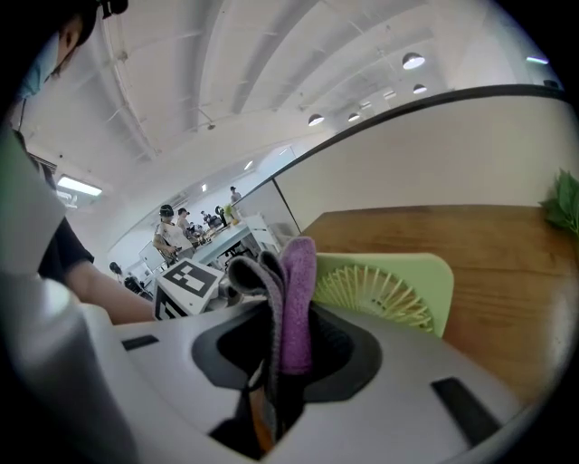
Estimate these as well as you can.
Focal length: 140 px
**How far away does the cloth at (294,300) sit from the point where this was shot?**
The cloth at (294,300) sits about 9.3cm away.

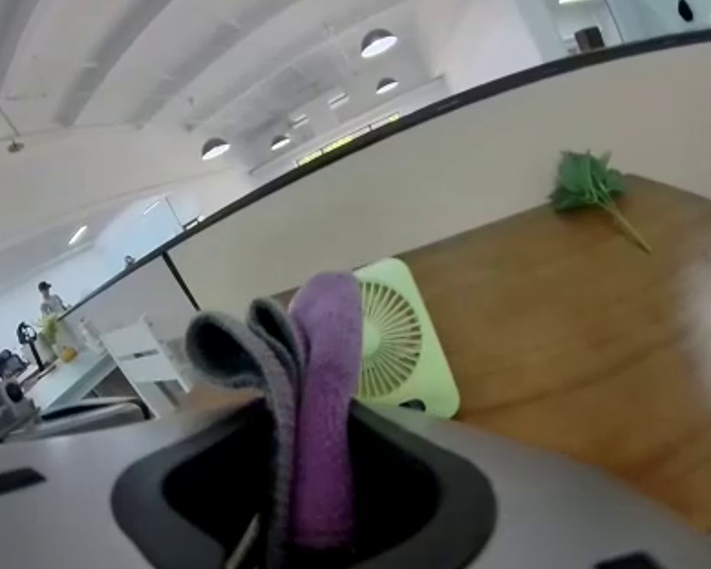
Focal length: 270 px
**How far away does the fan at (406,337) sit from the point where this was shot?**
The fan at (406,337) sits about 26.0cm away.

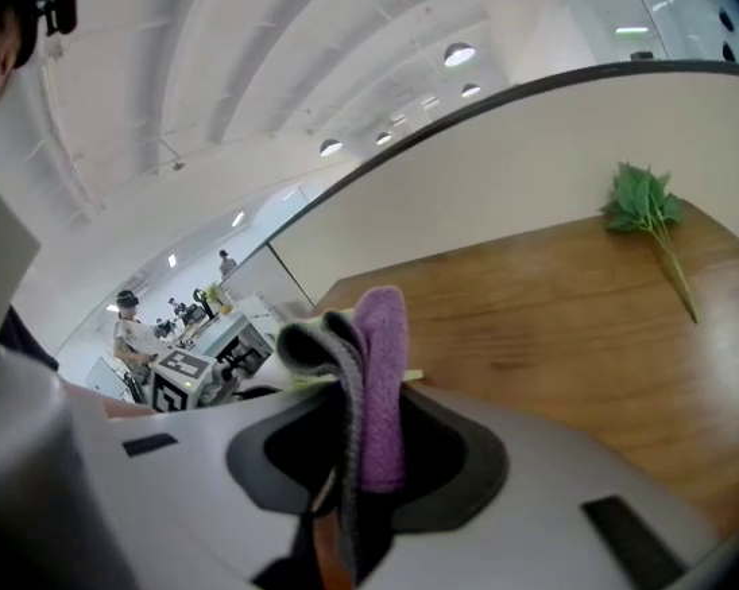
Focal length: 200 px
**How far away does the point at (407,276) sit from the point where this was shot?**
The point at (407,276) sits about 48.0cm away.

